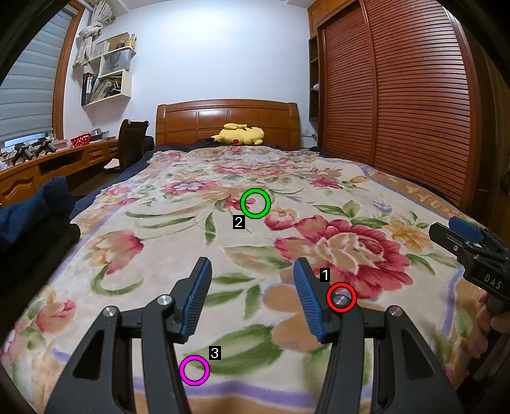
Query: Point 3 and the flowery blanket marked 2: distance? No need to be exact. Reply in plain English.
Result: From point 3 to the flowery blanket marked 2 it is 45 cm.
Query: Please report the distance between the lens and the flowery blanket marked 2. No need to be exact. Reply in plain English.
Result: From the lens, the flowery blanket marked 2 is about 54 cm away.
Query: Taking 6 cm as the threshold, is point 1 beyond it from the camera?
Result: Yes
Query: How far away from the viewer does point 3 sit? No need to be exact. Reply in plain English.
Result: Point 3 is at a depth of 14 cm.
